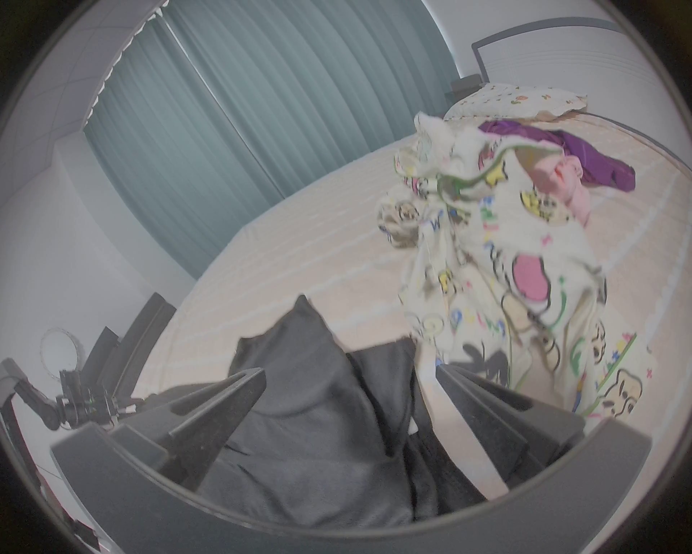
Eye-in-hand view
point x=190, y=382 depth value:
0.255 meters.
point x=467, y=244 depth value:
0.120 meters.
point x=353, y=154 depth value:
1.261 meters.
